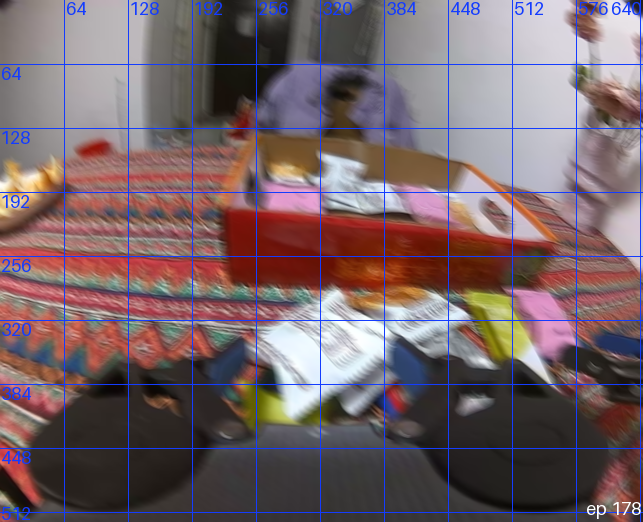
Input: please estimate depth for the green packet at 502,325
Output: 21.0 centimeters
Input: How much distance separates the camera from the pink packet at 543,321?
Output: 22.0 centimeters
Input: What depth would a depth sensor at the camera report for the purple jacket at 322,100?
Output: 99.2 centimeters
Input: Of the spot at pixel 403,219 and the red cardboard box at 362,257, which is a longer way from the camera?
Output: the spot at pixel 403,219
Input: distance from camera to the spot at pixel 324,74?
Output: 95.4 centimeters
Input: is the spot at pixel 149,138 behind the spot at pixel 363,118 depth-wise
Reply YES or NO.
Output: YES
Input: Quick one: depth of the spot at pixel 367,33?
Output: 215.4 centimeters
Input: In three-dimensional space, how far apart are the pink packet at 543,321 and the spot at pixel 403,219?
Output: 20.9 centimeters
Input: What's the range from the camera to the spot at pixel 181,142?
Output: 247.0 centimeters
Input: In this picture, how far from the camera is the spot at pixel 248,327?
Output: 20.9 centimeters
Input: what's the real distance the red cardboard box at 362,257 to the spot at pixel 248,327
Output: 10.1 centimeters
